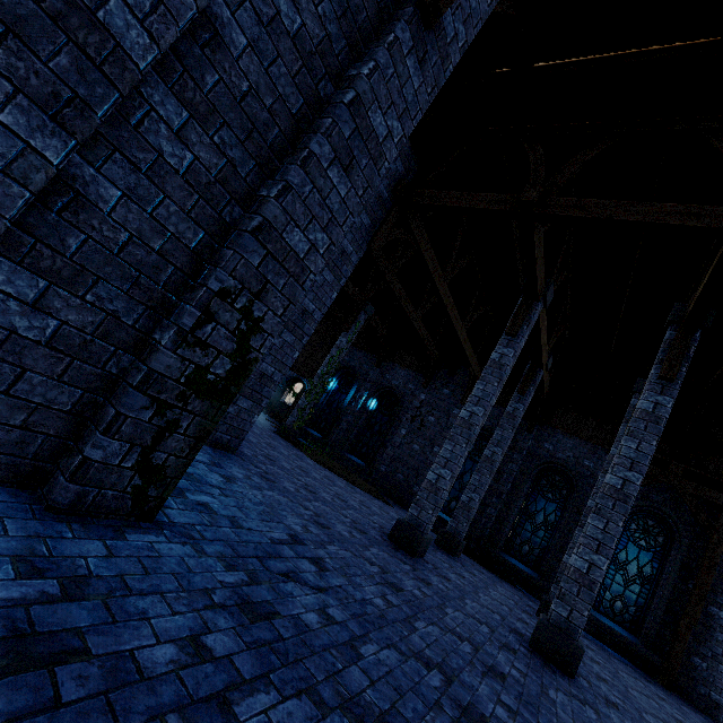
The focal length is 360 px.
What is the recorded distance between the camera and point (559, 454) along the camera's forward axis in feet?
46.2

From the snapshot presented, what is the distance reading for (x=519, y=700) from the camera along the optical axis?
391cm

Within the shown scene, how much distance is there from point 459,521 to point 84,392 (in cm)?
1096

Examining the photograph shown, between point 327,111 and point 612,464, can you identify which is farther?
point 612,464

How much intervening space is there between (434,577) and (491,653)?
87.1 inches

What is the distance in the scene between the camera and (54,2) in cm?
176

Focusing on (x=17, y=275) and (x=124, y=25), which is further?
(x=17, y=275)

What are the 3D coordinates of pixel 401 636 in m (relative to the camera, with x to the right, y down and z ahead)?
(0.42, 2.87, 3.77)

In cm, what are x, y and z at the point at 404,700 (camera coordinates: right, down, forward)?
(33, 259, 276)

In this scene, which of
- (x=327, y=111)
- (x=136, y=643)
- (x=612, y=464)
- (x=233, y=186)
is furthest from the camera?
(x=612, y=464)

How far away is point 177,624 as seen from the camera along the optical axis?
2195mm

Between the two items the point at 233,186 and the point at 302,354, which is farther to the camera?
the point at 302,354

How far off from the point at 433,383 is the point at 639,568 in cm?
995

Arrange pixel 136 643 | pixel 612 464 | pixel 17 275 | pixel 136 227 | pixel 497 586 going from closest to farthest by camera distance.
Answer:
1. pixel 136 643
2. pixel 17 275
3. pixel 136 227
4. pixel 612 464
5. pixel 497 586

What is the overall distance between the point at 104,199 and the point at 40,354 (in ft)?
3.62

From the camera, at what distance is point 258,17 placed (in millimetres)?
2715

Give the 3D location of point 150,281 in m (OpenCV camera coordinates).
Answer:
(-1.60, -0.60, 2.75)

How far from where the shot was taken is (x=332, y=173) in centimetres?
334

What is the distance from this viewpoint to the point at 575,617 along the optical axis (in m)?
6.13

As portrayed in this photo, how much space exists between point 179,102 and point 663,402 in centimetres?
872

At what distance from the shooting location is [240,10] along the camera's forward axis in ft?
8.57

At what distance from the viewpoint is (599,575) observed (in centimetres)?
624

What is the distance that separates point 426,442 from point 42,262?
15.8 m
